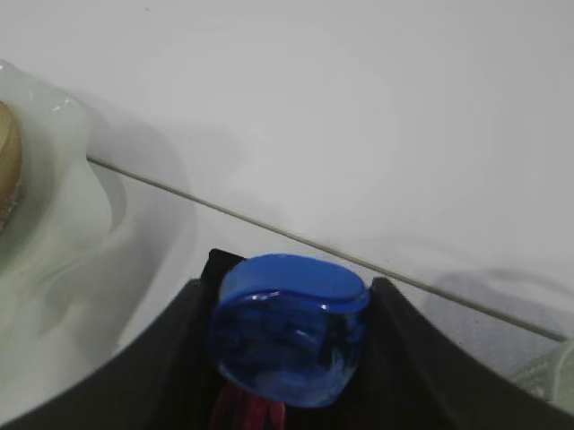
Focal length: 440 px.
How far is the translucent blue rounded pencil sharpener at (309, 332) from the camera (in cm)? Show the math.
Real size ≈ 3.7 cm
Edge pixels: (214, 309), (362, 346)
Size in pixels = sqrt((362 - 214)^2 + (346 - 309)^2) = 153 px
Depth = focal length * real size / size in pixels = 440 * 3.7 / 153 = 10.6 cm
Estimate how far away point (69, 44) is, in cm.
35.3
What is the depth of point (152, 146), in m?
0.314
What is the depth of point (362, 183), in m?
0.323
